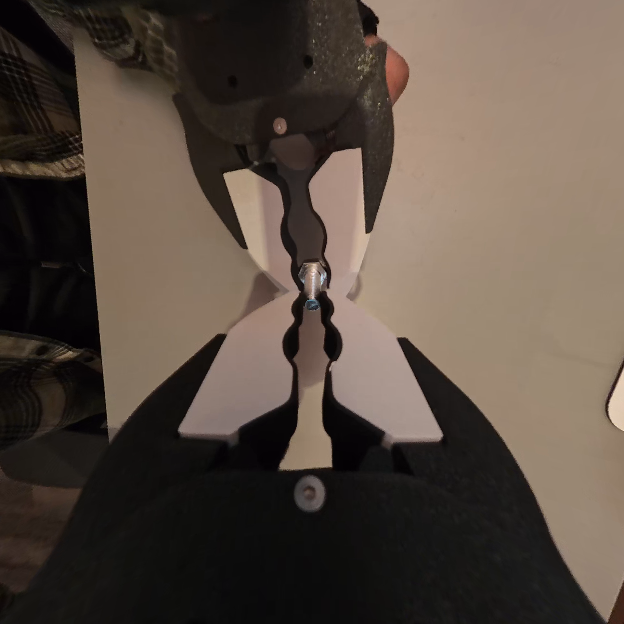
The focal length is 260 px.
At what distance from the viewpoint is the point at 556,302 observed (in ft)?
0.782

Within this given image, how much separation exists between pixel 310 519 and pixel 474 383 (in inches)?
10.52

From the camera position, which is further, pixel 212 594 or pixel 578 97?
pixel 578 97

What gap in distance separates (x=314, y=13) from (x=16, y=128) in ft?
1.043

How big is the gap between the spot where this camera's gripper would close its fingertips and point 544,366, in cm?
25.4

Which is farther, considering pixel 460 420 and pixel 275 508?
pixel 460 420

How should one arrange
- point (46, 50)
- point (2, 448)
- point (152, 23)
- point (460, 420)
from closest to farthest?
point (460, 420) → point (152, 23) → point (2, 448) → point (46, 50)

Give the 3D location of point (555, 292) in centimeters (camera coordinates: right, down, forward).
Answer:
(22.0, -1.7, 23.7)

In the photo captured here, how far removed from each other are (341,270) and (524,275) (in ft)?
0.630

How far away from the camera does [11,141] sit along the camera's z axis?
0.233m

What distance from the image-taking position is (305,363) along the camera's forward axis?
0.860ft

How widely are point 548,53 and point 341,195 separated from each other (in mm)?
233

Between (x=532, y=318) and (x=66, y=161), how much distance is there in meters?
0.487

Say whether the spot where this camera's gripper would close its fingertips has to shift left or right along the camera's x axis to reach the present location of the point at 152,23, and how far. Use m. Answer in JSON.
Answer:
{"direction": "left", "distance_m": 0.101}

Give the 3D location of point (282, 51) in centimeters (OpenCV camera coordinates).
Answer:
(-1.1, -9.7, 9.8)

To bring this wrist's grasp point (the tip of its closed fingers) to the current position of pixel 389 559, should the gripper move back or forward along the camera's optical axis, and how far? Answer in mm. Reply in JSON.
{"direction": "back", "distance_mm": 102}

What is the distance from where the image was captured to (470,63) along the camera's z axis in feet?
0.678

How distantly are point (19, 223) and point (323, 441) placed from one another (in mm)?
368

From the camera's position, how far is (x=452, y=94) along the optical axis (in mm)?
212

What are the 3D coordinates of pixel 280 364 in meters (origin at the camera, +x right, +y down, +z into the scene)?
(-0.010, 0.017, 0.082)

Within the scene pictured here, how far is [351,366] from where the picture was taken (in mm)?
83

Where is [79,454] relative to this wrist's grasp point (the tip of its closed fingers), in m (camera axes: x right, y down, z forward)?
(-0.314, 0.202, 0.210)

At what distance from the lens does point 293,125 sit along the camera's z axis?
0.364ft

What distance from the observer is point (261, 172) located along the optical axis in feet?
0.426

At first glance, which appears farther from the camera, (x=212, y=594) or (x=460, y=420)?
(x=460, y=420)

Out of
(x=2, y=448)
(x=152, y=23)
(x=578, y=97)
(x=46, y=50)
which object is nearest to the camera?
(x=152, y=23)

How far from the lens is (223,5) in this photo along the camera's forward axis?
9.0cm
